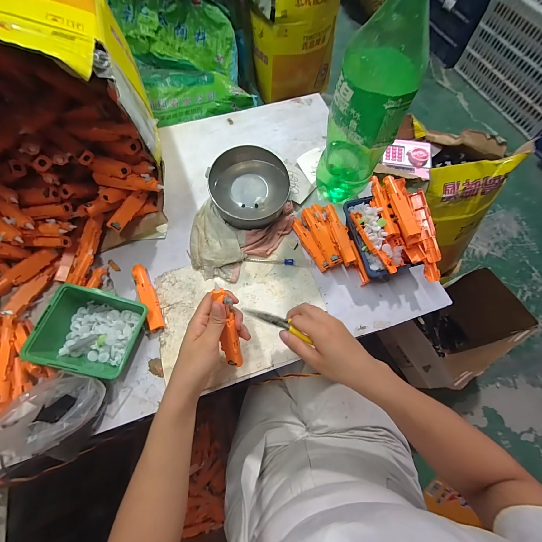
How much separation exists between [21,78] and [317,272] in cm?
52.9

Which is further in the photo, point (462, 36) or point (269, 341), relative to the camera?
point (462, 36)

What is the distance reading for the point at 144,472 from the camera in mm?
270

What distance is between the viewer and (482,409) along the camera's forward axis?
3.020 ft

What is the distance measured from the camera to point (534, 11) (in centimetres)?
111.1

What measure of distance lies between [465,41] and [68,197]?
210.7cm

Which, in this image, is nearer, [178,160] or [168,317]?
[168,317]

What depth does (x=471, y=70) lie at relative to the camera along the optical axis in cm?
143.0

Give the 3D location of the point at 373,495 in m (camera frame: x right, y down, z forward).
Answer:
(0.121, 0.265, 0.293)

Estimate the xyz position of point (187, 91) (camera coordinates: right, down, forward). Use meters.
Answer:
(-0.210, -0.456, 0.627)

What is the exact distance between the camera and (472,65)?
141.5 centimetres

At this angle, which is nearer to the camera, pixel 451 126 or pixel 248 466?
pixel 248 466

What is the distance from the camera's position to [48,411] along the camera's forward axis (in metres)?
0.325

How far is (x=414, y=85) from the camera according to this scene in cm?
29.9

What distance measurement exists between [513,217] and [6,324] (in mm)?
1771

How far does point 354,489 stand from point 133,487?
0.858 ft

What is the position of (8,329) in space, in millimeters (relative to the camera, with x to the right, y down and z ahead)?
(-374, 84, 353)

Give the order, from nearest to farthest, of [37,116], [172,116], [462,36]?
[37,116]
[172,116]
[462,36]

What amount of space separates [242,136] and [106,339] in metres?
0.498

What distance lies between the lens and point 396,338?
857 millimetres

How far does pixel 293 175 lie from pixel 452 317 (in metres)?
0.959

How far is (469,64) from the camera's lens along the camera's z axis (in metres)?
1.423

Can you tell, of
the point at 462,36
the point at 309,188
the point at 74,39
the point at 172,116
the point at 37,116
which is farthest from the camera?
the point at 462,36
